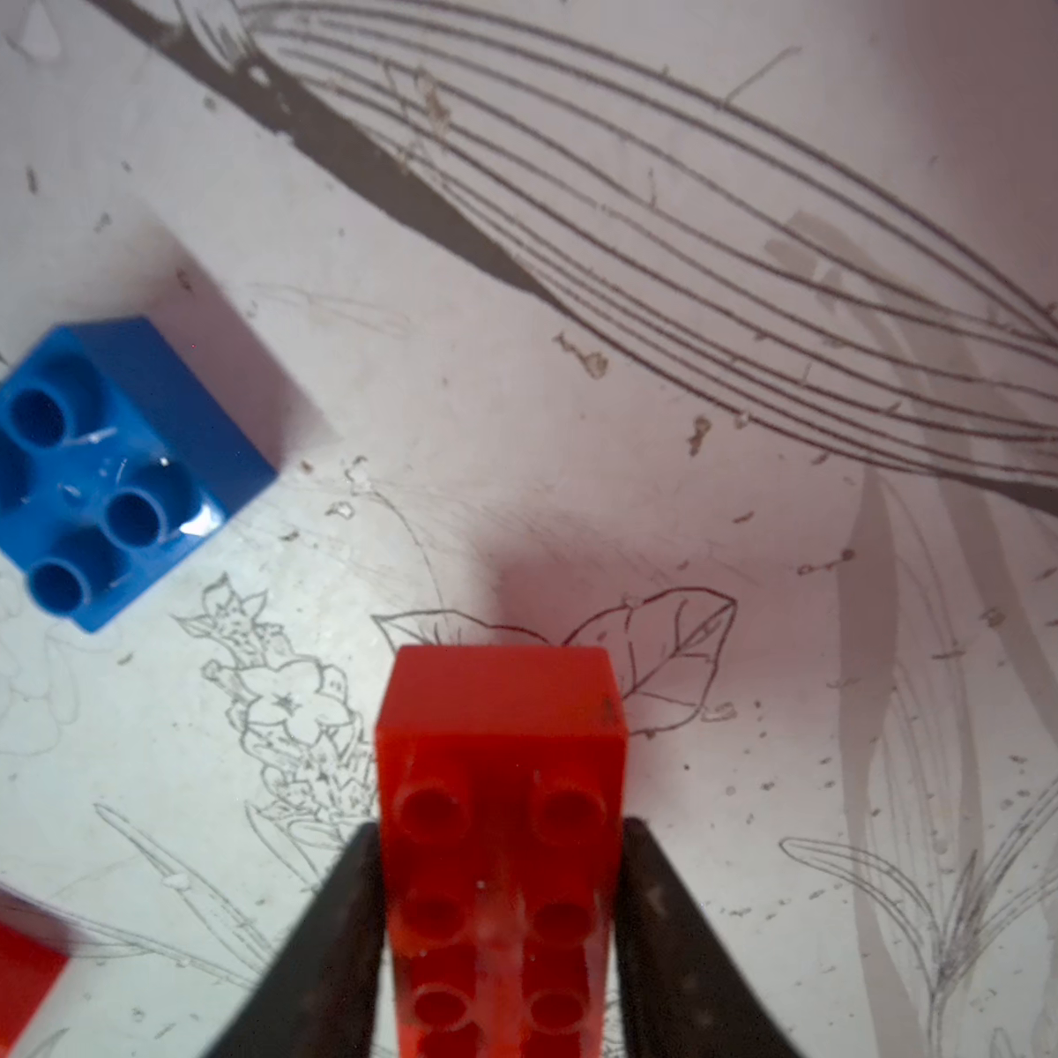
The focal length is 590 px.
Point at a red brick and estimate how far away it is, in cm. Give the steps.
Pixel: (497, 823)
Opposite edges: (382, 852), (620, 852)
Size in pixels = 620 - 382 = 238 px
Actual size: about 3.2 cm
Distance = focal length * actual size / size in pixels = 590 * 3.2 / 238 = 7.9 cm
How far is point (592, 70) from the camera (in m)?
0.082
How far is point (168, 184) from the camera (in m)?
0.088
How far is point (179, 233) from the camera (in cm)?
9.0
